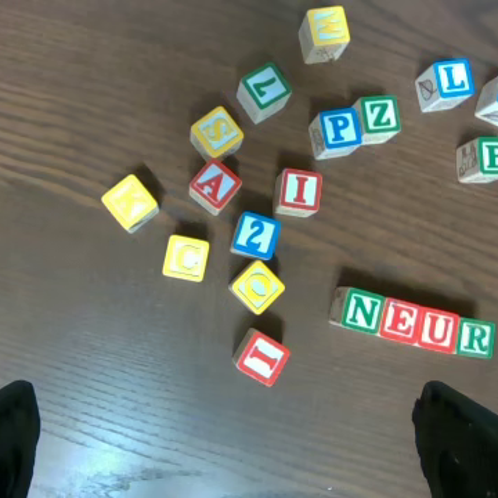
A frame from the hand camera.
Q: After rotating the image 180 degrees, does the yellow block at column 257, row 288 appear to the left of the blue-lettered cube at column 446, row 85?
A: no
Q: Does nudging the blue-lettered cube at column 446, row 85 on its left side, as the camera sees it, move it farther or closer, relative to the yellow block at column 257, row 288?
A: farther
